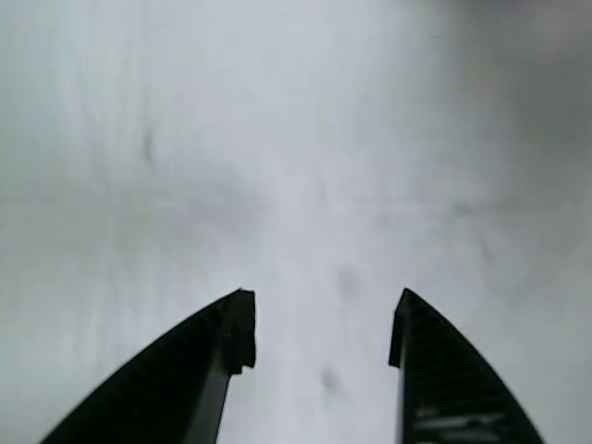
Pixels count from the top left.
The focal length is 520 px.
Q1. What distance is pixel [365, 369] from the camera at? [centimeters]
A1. Roughly 18.4 cm

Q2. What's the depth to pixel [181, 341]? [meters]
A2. Roughly 0.112 m

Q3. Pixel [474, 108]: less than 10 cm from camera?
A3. No

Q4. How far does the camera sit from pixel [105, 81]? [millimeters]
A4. Roughly 189 mm

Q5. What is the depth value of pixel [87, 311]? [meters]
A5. Roughly 0.188 m

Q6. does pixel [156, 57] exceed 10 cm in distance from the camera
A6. Yes

